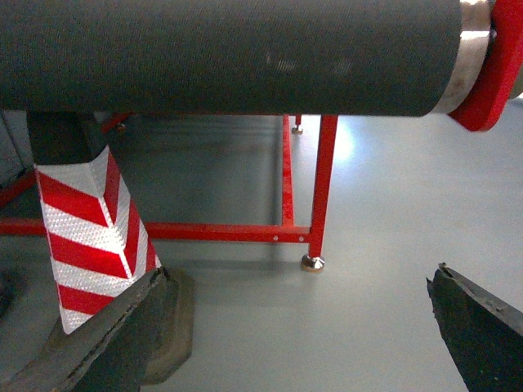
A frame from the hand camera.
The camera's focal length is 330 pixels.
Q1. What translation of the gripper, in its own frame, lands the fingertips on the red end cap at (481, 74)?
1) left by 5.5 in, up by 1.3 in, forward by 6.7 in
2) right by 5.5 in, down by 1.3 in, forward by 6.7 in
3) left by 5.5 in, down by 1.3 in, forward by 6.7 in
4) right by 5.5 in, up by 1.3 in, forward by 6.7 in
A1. 4

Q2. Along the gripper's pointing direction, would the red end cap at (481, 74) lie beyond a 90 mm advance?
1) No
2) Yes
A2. 2

